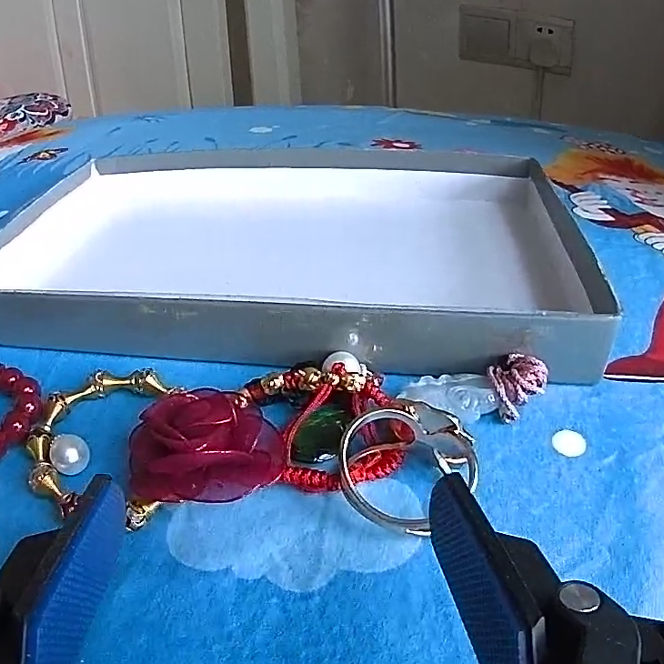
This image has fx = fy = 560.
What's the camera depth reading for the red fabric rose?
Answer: 14.8 centimetres
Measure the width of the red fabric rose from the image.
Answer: 4.6 centimetres
